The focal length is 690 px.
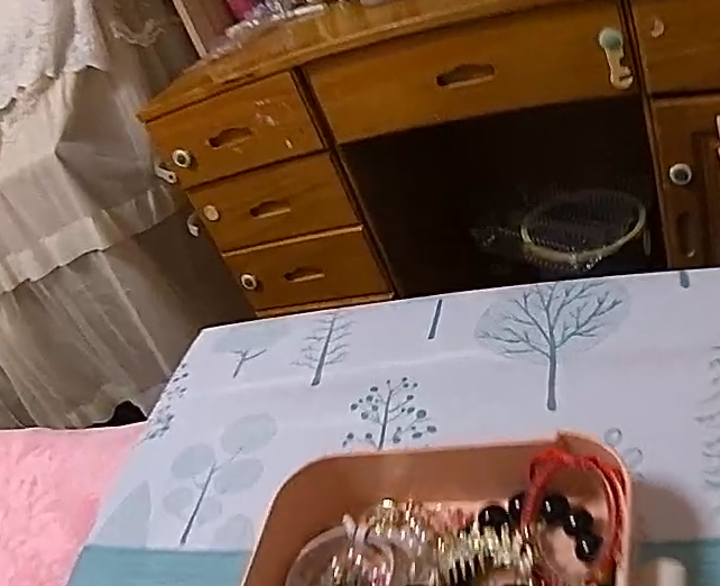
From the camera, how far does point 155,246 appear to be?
1366 millimetres

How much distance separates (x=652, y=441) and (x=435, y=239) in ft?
3.56

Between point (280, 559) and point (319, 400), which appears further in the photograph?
point (319, 400)

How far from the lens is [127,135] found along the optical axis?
1302mm

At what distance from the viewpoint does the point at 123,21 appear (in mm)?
1265

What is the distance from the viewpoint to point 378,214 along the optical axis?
1240mm

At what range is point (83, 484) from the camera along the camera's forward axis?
0.71 m

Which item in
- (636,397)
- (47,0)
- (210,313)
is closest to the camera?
(636,397)

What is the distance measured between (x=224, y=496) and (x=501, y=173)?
114.7 cm

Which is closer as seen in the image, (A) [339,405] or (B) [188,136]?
(A) [339,405]

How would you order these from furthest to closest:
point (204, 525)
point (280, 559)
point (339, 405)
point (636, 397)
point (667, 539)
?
point (339, 405), point (204, 525), point (636, 397), point (280, 559), point (667, 539)

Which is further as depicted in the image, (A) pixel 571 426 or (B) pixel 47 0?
(B) pixel 47 0

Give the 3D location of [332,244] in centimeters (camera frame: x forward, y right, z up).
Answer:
(127.2, -5.2, 9.1)

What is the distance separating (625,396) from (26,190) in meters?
1.27

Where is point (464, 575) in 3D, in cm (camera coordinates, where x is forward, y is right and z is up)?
(28.8, 4.6, -12.6)

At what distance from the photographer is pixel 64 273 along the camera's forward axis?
4.549ft

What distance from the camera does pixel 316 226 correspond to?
1.26 m

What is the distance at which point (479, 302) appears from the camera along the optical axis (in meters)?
0.47

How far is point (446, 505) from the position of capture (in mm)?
339

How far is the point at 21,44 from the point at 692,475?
1412 millimetres

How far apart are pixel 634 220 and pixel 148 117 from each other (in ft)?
2.99

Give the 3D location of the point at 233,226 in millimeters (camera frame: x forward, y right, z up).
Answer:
(1312, -244, 133)

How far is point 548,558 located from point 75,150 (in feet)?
3.93
